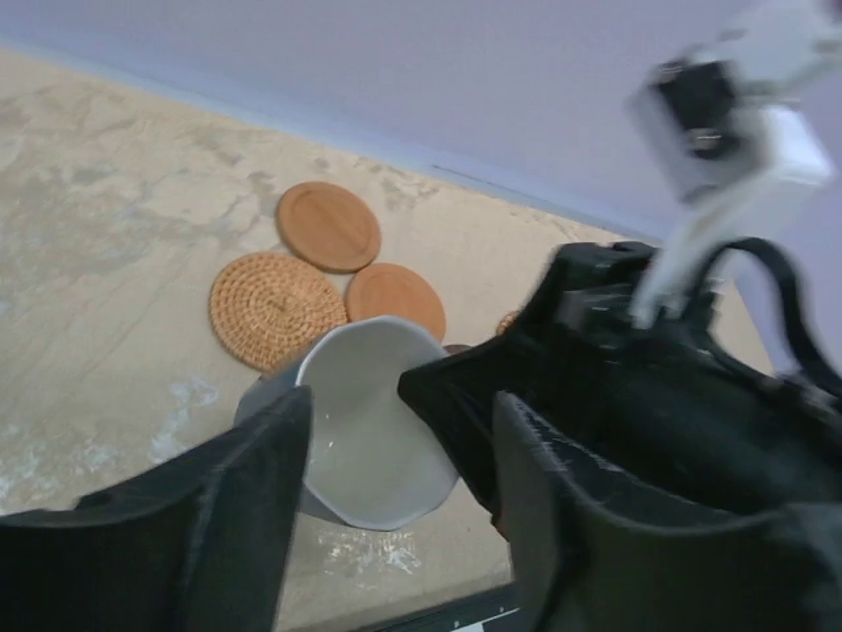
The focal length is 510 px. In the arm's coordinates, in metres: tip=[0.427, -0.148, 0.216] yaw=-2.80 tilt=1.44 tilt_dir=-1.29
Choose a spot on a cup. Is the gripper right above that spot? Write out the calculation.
Cup: at (369, 420)
Where the gripper would land: (249, 530)
Offset right in the image ≈ 0.025 m
Offset up in the image ≈ 0.032 m
Image right, in the arm's axes = (cos(yaw), sin(yaw)) = (cos(-2.80), sin(-2.80)) = (-0.942, -0.335)
Image up, in the arm's axes = (-sin(yaw), cos(yaw)) = (0.335, -0.942)
Move = offset right · image right + offset up · image up = 0.025 · (-0.942, -0.335) + 0.032 · (0.335, -0.942) = (-0.013, -0.039) m
Goal = tip + move = (0.427, -0.148) + (-0.013, -0.039) = (0.414, -0.187) m
Length of the move = √((-0.013)² + (-0.039)²) = 0.041 m
Lined up (within 0.02 m)? 0.041 ≥ 0.02, so no
